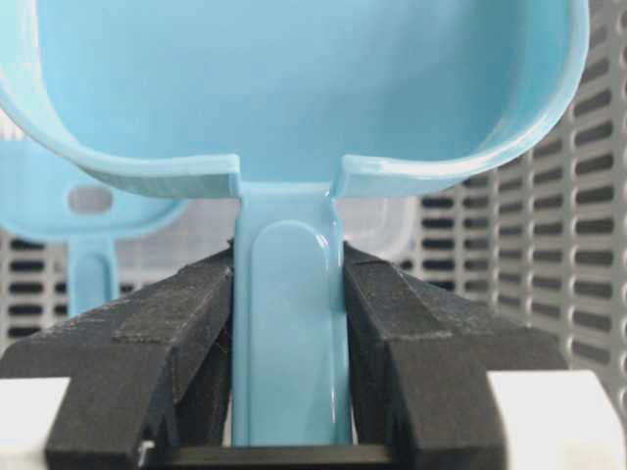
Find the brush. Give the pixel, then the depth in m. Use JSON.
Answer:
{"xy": [82, 210], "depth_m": 0.341}

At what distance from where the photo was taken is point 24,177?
34.0 centimetres

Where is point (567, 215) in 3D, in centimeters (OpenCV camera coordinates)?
(14.6, -0.8, 34.3)

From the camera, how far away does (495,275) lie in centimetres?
39.3

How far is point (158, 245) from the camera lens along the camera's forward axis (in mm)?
351

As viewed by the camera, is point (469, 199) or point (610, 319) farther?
point (469, 199)

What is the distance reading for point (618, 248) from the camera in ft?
1.00

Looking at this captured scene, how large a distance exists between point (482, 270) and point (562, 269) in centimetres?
7.0

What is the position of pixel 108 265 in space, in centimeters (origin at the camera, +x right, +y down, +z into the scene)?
(-10.5, 1.9, 33.7)

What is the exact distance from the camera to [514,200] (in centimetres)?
38.8

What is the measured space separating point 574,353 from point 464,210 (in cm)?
12.3

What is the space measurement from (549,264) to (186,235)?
206mm

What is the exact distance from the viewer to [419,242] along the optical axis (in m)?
0.40

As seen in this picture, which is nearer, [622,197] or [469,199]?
[622,197]

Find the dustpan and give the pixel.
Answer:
(294, 89)

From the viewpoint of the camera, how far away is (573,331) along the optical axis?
330mm

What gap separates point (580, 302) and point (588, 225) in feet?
0.14

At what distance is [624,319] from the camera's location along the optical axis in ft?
0.97

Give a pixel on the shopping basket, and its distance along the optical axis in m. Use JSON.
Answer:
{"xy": [577, 216], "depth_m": 0.335}
